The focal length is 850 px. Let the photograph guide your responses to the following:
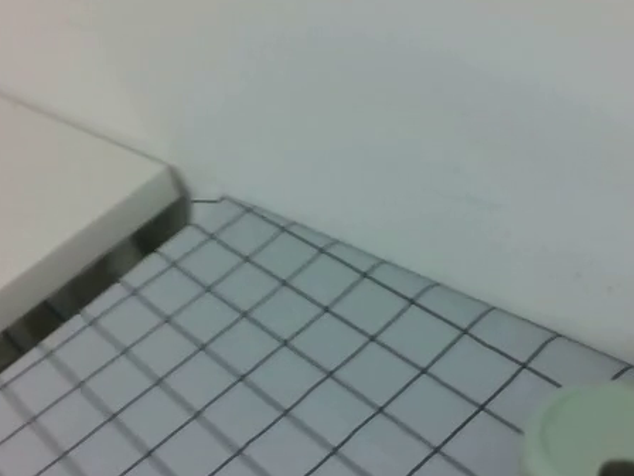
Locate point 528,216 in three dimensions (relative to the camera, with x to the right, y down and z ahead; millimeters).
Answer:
(124, -13, 505)

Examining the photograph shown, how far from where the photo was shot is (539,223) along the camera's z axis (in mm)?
503

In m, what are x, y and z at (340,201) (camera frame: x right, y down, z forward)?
(0.017, -0.027, 0.636)

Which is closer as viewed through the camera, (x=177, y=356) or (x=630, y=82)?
(x=630, y=82)

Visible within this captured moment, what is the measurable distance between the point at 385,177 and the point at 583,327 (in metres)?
0.16

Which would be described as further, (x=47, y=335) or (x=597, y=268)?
(x=47, y=335)

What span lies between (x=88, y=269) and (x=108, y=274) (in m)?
0.02

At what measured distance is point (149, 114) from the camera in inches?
29.63

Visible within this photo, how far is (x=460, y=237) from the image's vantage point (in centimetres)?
56.5

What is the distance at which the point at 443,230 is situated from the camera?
0.57 m

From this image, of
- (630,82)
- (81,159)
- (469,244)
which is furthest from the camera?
(81,159)

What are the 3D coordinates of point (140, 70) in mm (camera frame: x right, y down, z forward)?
(-144, -137, 711)

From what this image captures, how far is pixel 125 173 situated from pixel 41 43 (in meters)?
0.14

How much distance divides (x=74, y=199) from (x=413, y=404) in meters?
0.40

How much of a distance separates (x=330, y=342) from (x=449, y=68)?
0.710ft

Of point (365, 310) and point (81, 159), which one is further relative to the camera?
point (81, 159)

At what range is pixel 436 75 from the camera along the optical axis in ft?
1.58

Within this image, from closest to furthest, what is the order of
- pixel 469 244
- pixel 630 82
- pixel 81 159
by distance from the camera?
1. pixel 630 82
2. pixel 469 244
3. pixel 81 159

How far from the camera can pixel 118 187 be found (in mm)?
775

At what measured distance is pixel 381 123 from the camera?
54.3cm

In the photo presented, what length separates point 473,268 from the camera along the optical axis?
22.70 inches

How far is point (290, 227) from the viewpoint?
70.7 centimetres

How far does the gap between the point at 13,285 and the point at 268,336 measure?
235mm
